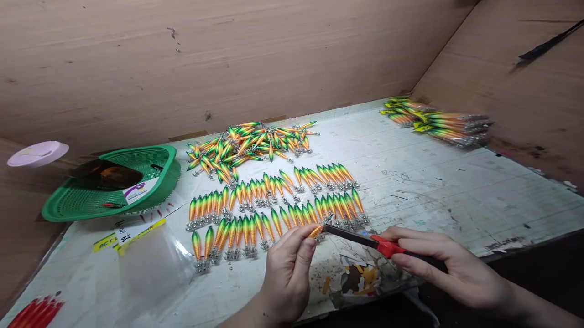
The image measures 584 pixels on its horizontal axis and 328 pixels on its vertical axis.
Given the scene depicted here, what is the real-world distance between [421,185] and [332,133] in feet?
1.034

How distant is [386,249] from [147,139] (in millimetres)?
667

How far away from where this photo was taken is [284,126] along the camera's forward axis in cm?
53.0

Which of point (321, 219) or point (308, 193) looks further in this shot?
point (308, 193)

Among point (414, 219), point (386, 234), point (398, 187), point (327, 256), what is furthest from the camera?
point (398, 187)

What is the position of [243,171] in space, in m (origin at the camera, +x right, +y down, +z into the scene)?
(-0.134, 0.028, 0.443)

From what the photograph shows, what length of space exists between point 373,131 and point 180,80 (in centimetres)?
57.9

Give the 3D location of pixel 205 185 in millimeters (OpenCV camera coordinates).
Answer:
(-240, 81, 420)

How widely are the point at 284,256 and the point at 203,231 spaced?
0.268 metres

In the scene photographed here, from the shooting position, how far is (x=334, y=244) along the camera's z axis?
29.1 cm

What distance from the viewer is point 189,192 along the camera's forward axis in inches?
16.31

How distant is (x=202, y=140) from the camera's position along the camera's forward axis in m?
0.491

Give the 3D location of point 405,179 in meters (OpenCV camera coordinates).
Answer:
(0.306, 0.053, 0.372)

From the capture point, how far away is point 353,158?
0.431 m

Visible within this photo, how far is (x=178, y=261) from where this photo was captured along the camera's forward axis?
29.7 centimetres

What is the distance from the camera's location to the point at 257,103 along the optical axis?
16.76 inches

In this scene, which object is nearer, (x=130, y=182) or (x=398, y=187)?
(x=398, y=187)

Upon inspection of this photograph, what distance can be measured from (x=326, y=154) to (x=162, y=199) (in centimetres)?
49.5

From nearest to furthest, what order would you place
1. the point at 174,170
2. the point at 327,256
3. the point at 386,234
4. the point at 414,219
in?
the point at 386,234 < the point at 327,256 < the point at 414,219 < the point at 174,170

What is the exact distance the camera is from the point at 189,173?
1.497 ft

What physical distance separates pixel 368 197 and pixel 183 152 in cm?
60.5

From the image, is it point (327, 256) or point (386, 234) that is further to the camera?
point (327, 256)

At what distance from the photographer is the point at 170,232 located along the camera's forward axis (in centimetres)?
34.5
